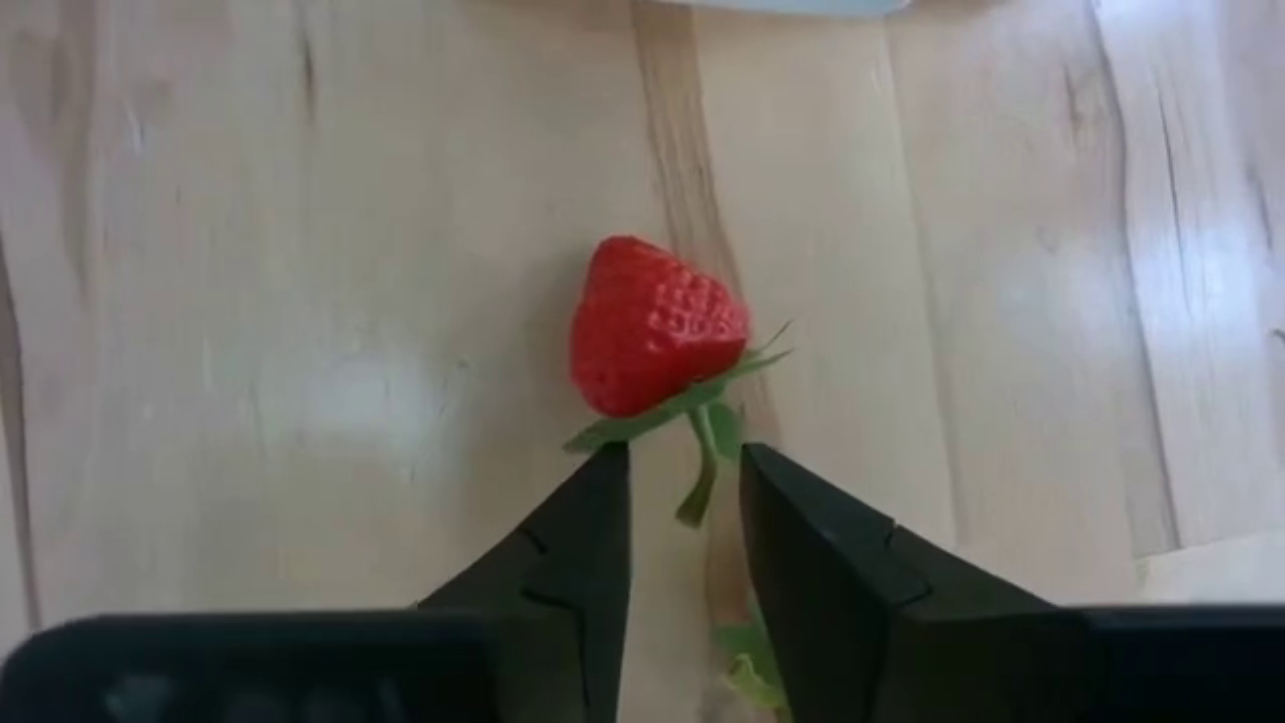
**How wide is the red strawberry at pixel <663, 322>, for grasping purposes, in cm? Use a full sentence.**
The physical width of the red strawberry at pixel <663, 322> comes out to 2.7cm.

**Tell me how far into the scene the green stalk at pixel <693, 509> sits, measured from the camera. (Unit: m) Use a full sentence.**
The green stalk at pixel <693, 509> is at a depth of 0.131m.

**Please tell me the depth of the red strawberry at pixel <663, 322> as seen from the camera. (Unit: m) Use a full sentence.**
The camera sees the red strawberry at pixel <663, 322> at a depth of 0.108m.

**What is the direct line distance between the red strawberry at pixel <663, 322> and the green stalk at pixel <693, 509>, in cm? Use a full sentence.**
The real-world distance between the red strawberry at pixel <663, 322> and the green stalk at pixel <693, 509> is approximately 4.3cm.

